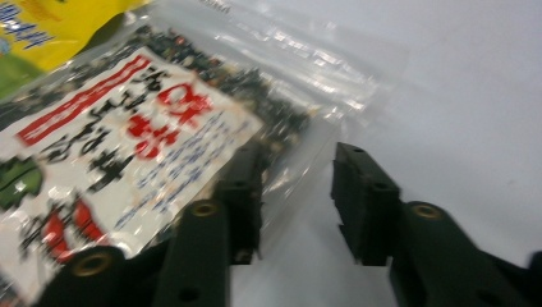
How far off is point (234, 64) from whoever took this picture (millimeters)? That's 179mm.
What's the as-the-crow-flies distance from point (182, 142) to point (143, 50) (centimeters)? Looks like 7.9cm.
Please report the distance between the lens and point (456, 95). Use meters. 0.164m, roughly.
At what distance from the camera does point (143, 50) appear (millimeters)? I'd estimate 175mm.
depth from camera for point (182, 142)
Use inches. 5.4in from the camera.
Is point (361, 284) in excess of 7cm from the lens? Yes
